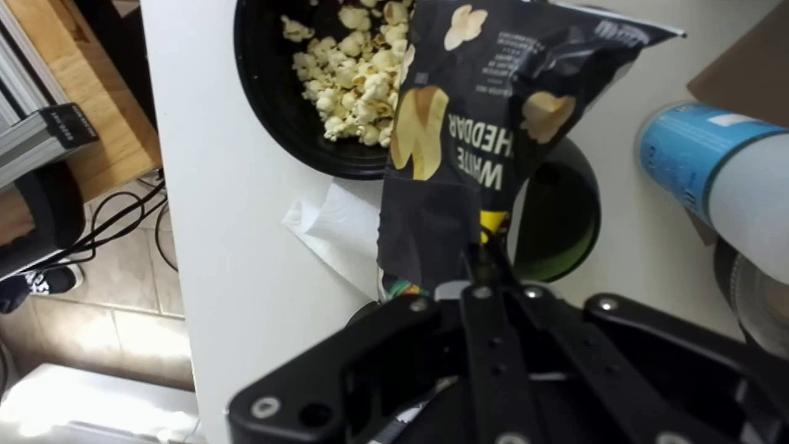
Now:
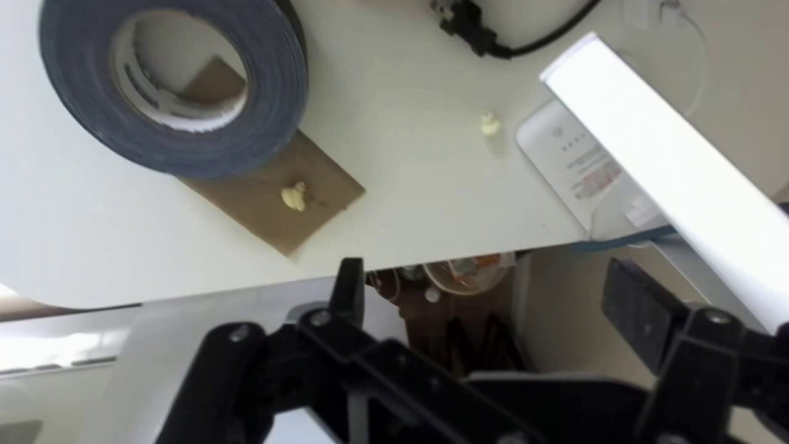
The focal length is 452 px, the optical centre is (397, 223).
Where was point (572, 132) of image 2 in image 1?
out of view
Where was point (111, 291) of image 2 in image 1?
out of view
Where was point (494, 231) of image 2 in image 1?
out of view
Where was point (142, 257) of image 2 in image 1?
out of view
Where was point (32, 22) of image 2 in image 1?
[314, 318]
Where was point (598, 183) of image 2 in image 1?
out of view
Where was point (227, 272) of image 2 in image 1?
out of view
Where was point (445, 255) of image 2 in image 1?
out of view
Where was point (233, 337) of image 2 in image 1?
on the gripper
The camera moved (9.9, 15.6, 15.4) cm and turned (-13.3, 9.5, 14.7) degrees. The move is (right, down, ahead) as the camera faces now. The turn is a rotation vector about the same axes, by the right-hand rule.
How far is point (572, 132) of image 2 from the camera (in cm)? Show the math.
In image 1: out of view, so can't triangulate
Estimated depth ~ 39.8 cm
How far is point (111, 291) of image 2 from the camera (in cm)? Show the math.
In image 1: out of view, so can't triangulate
Estimated depth ~ 45.7 cm
